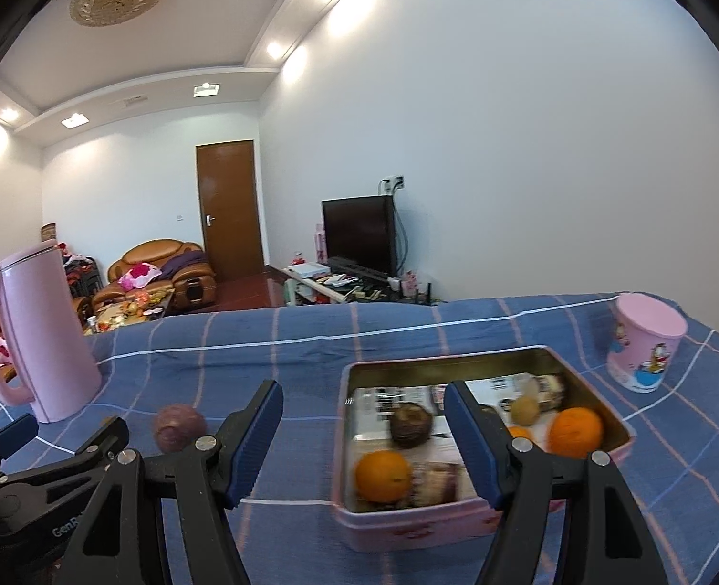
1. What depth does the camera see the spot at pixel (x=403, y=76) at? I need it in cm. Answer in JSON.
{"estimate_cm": 134}
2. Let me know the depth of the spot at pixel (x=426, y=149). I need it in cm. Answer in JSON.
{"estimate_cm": 136}
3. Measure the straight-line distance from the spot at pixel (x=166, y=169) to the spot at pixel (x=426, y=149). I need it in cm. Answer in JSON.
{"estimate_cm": 370}
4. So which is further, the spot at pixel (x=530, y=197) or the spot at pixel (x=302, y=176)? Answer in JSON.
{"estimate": "spot at pixel (x=302, y=176)"}
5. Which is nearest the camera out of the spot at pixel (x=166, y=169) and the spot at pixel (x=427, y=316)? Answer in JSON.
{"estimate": "spot at pixel (x=427, y=316)"}
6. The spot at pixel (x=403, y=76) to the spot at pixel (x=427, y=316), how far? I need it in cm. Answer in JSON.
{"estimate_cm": 164}
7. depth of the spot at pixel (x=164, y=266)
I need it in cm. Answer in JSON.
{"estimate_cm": 290}
